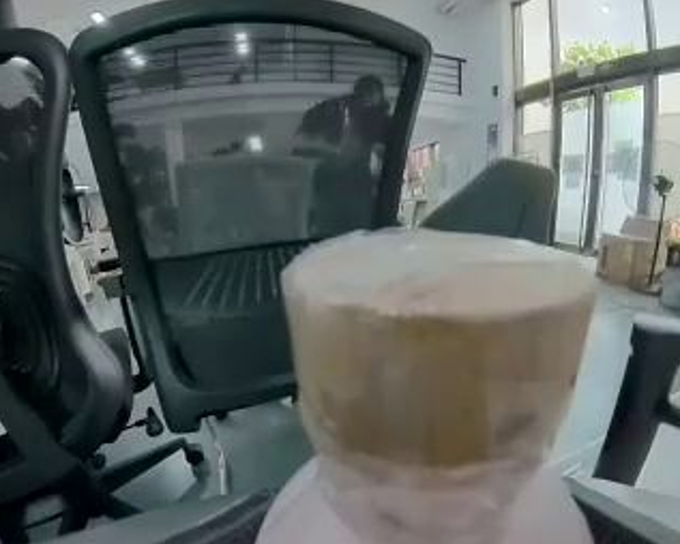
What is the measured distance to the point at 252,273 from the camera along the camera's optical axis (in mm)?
529

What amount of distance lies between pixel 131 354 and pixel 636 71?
5350mm

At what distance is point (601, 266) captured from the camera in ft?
9.507

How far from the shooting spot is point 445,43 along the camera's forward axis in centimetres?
538.9

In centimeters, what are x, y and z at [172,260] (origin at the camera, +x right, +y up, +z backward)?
(-26.1, 2.4, -50.1)

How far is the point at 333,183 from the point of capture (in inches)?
20.33

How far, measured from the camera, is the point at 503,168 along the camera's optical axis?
59.9 cm

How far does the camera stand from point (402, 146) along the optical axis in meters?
0.518

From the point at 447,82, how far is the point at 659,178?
4.416 meters

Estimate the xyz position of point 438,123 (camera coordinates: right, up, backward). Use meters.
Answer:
(1.783, 2.932, -5.925)

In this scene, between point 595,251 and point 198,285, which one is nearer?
point 198,285

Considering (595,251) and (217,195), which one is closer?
(217,195)

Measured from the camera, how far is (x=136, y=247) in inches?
18.53

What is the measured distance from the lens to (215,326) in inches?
20.86

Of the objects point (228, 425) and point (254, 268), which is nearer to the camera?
point (254, 268)

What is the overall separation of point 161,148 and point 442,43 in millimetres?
6772

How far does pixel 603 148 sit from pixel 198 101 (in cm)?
511.4

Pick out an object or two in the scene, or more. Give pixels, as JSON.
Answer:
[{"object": "bottle", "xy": [427, 521]}]
